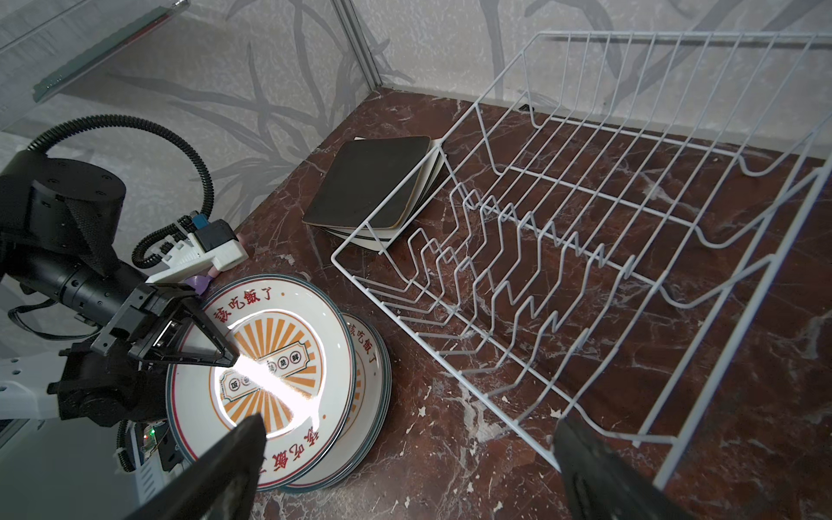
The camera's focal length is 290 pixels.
<question>How far away is the round white plate at pixel column 284, row 323 from the hand's fingertips? I need it in cm. Roughly is fine.</question>
<answer>26 cm</answer>
